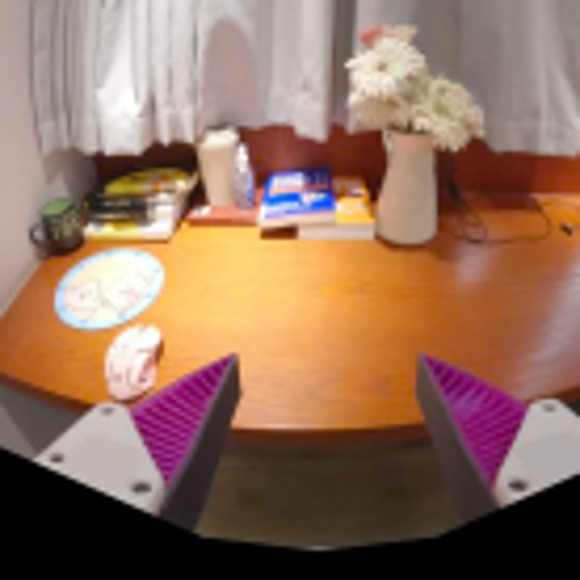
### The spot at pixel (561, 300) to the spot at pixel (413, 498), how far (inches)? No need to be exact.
Somewhere around 34 in.

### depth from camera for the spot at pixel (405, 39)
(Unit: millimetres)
It's about 463 mm away.

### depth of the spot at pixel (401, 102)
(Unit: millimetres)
Approximately 479 mm.

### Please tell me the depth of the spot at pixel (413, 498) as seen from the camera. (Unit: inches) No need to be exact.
Somewhere near 41 in.

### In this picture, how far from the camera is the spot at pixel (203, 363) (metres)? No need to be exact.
0.49 m or so.

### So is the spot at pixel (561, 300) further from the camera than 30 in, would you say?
no

